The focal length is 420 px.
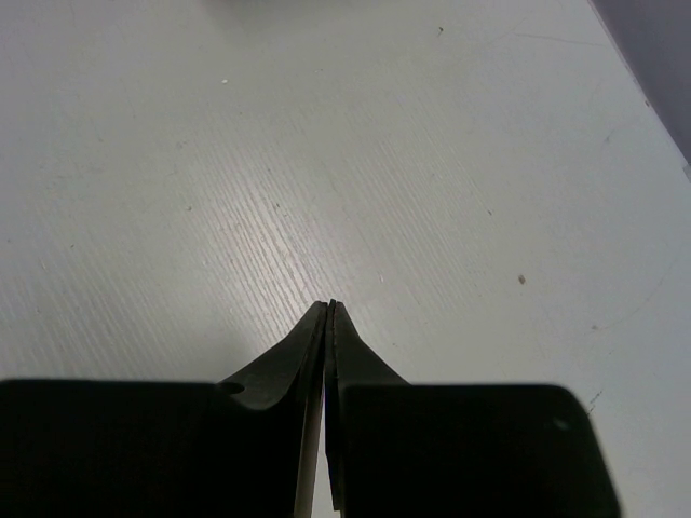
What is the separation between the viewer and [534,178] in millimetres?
336

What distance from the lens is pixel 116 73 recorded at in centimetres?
25.9

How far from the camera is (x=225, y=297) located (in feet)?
0.833

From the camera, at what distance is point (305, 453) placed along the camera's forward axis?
0.069 metres

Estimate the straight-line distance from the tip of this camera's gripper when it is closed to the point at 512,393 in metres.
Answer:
0.117

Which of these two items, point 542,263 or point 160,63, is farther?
point 542,263

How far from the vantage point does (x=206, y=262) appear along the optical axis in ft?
0.835

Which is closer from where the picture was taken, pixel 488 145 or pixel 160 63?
pixel 160 63

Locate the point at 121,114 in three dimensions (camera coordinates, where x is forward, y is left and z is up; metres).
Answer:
(0.256, 0.137, 0.092)

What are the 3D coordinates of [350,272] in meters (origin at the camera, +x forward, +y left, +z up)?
(0.279, -0.003, -0.005)

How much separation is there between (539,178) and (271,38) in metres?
0.230

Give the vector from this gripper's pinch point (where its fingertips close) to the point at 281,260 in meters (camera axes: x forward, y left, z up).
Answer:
(0.118, 0.034, 0.020)

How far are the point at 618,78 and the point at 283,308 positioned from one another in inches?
14.61

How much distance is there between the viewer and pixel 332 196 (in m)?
0.284

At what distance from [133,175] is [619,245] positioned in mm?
371

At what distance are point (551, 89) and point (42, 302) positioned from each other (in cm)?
40.3

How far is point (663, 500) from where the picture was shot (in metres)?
0.317

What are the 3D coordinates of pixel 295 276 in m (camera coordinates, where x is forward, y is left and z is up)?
(0.268, 0.032, -0.007)

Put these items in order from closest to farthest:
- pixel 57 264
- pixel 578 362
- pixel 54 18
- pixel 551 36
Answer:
pixel 57 264 < pixel 54 18 < pixel 578 362 < pixel 551 36

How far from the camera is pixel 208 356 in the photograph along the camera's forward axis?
0.245 m

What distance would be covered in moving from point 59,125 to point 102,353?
135 millimetres

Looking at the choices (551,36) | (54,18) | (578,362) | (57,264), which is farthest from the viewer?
(551,36)

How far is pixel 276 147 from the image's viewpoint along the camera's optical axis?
11.02 inches

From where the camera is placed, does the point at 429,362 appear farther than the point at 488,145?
No

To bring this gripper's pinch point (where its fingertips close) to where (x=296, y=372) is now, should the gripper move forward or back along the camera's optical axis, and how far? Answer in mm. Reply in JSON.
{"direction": "back", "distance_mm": 65}

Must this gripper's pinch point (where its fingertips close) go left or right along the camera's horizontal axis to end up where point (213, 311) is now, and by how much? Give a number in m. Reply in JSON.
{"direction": "left", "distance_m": 0.072}

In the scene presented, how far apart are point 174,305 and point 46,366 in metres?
0.070
